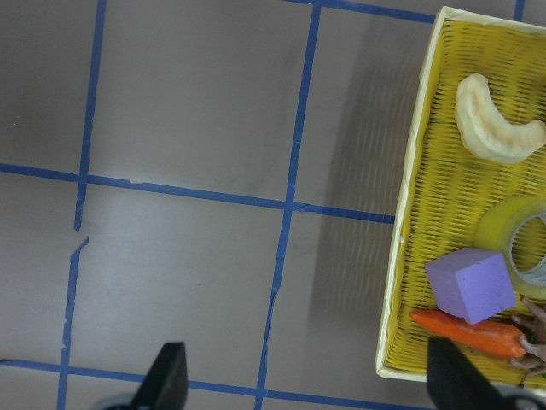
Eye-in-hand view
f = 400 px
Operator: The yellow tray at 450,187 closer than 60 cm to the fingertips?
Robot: yes
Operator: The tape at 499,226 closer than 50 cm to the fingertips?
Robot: yes
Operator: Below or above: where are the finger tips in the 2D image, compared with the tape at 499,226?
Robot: below
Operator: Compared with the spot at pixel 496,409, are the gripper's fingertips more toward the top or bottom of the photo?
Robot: top
